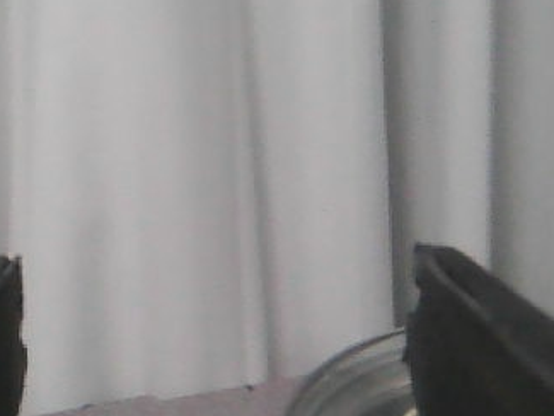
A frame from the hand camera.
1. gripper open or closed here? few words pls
Open, fingers wide apart
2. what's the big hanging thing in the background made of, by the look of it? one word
Fabric
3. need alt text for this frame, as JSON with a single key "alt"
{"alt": "Blurry wrist-camera view of a pale curtain, with dark gripper fingers at the sides and a shiny curved rim at the bottom"}
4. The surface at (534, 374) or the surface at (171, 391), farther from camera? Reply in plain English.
Depth comparison of the surface at (534, 374) and the surface at (171, 391): the farther is the surface at (171, 391).
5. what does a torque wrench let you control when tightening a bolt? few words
How much torque is applied
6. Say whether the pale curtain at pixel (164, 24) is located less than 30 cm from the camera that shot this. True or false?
False
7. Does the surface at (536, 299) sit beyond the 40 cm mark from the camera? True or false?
True
